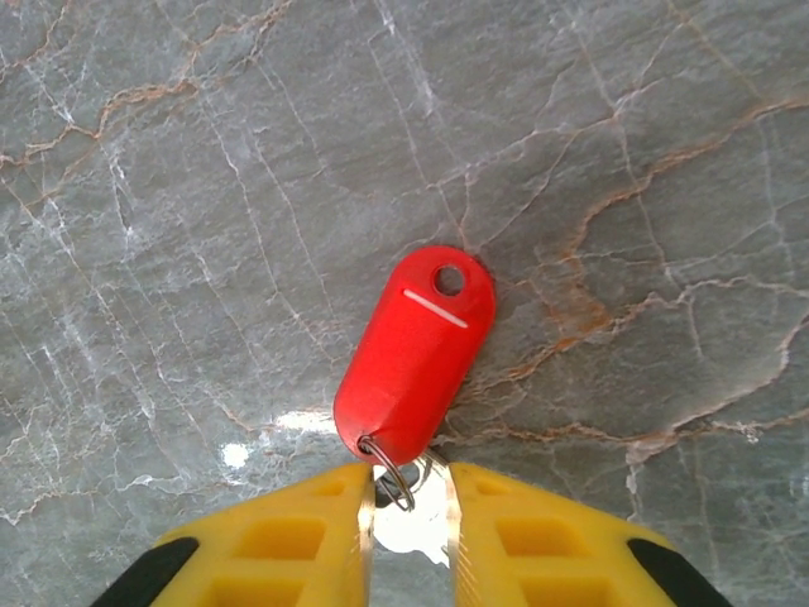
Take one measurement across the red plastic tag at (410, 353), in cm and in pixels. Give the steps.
Physical size ≈ 2.2 cm
Opposite edges: (366, 331), (463, 380)
Size in the image = √((463 - 366)² + (380 - 331)²) = 109 px
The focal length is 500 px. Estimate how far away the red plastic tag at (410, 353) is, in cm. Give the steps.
Distance = focal length · physical size / size in the image = 500 · 2.2 / 109 = 10.1 cm
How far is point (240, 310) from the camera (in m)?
0.113
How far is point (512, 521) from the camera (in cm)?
7.1
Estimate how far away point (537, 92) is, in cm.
8.5
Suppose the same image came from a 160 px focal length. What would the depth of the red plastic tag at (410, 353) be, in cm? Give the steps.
Distance = focal length · physical size / size in the image = 160 · 2.2 / 109 = 3.2 cm
